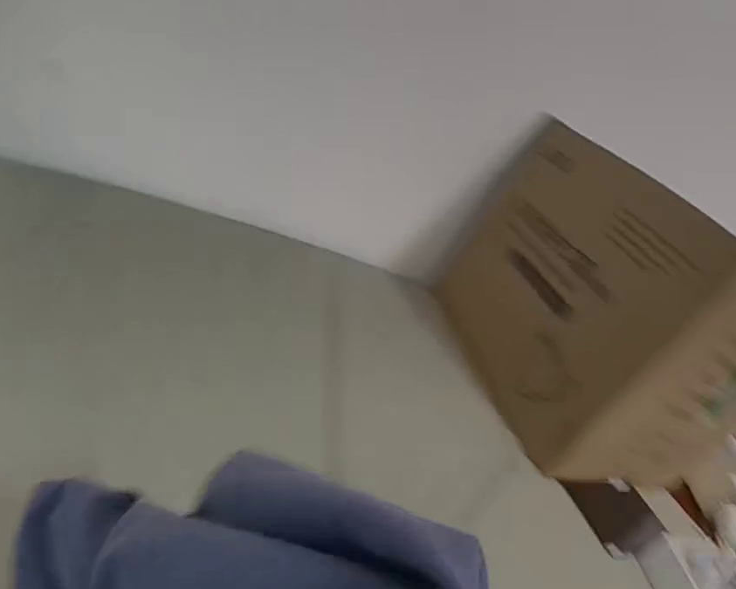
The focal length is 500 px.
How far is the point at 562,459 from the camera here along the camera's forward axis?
0.709 meters

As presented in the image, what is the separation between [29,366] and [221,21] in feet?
2.051

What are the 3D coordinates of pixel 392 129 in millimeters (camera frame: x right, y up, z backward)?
(39, 332, -975)

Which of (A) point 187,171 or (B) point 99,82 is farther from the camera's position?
(A) point 187,171

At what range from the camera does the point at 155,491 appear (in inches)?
16.13

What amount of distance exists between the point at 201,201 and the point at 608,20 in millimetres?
908

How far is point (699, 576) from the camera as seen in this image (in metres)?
0.579

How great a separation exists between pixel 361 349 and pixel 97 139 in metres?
0.614

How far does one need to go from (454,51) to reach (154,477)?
0.879m

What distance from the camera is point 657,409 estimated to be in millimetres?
703

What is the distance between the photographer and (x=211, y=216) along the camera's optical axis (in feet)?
3.175

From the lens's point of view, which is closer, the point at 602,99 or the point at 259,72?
the point at 259,72

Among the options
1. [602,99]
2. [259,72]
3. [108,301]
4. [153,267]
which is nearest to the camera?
[108,301]

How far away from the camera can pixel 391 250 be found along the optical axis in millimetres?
1132

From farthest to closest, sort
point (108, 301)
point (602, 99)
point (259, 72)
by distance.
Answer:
point (602, 99)
point (259, 72)
point (108, 301)

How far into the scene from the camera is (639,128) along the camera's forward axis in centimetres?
108.4

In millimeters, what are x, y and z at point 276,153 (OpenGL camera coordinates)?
(-178, 273, -937)

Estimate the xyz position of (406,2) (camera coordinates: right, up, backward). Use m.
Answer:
(0.046, 0.543, -0.832)

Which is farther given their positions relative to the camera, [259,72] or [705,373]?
[259,72]

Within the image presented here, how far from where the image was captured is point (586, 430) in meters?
0.687

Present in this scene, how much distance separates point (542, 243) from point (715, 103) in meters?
0.746

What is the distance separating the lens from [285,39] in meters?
0.824

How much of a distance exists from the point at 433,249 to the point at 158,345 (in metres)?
0.723
